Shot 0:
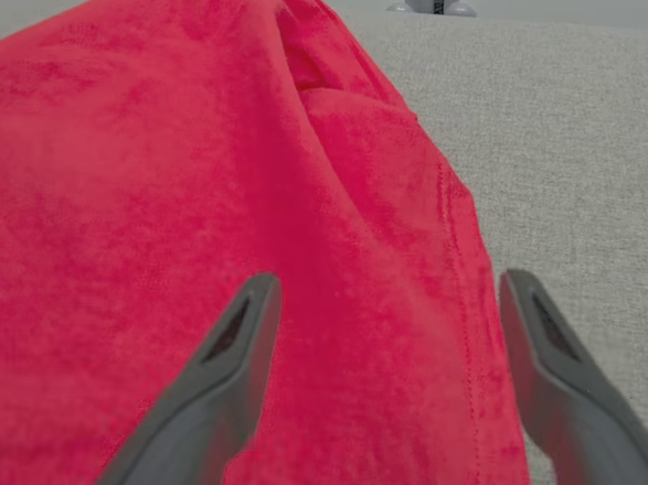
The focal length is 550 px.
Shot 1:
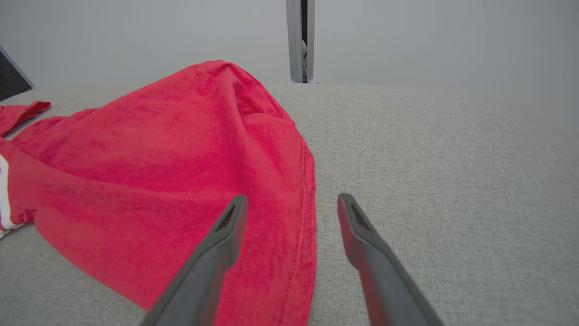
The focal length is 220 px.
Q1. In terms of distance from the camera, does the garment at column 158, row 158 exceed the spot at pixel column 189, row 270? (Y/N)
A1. Y

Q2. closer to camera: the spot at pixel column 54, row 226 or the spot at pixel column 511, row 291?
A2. spot at pixel column 511, row 291

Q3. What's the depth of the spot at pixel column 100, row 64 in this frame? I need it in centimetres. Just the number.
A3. 67.8

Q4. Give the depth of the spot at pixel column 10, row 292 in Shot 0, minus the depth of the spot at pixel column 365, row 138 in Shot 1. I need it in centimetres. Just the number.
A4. -4.2

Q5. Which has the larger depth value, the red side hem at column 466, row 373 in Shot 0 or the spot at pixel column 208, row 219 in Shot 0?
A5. spot at pixel column 208, row 219 in Shot 0

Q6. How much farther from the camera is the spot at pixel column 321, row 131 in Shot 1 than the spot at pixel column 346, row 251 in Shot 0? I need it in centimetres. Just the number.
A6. 7.4

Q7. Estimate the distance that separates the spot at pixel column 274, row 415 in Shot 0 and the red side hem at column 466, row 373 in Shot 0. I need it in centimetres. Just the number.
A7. 6.1

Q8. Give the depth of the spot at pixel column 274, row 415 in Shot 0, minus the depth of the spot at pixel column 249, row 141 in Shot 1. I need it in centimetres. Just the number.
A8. -4.4

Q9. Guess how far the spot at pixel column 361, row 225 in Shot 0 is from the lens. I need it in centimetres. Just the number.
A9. 19.8

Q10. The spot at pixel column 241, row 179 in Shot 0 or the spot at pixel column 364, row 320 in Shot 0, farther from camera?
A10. spot at pixel column 241, row 179 in Shot 0

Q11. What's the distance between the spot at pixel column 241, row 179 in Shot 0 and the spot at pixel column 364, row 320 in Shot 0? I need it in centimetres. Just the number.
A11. 9.0

